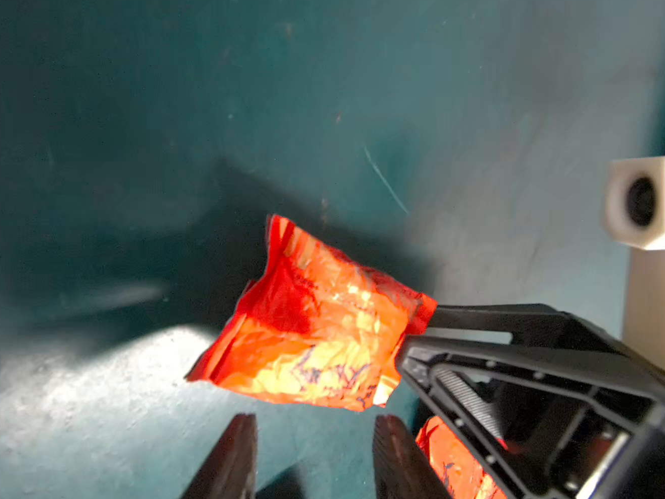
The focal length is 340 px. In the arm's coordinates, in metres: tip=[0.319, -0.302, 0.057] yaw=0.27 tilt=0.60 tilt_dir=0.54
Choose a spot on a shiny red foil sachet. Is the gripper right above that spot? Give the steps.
Shiny red foil sachet: at (313, 326)
Spot straight below the gripper: (289, 398)
Error right in the image: about 0.011 m
Error up in the image: about 0.020 m
Image right, in the arm's axes = (cos(yaw), sin(yaw)) = (cos(0.27), sin(0.27)) = (0.964, 0.267)
Image up, in the arm's axes = (-sin(yaw), cos(yaw)) = (-0.267, 0.964)
Move = error right * image right + error up * image up = 0.011 * (0.964, 0.267) + 0.020 * (-0.267, 0.964) = (0.005, 0.022) m
New position = tip + move = (0.319, -0.302) + (0.005, 0.022) = (0.324, -0.280) m
Distance to move = sqrt(0.005^2 + 0.022^2) = 0.023 m
Lined up (within 0.02 m)? 0.023 >= 0.02, so no
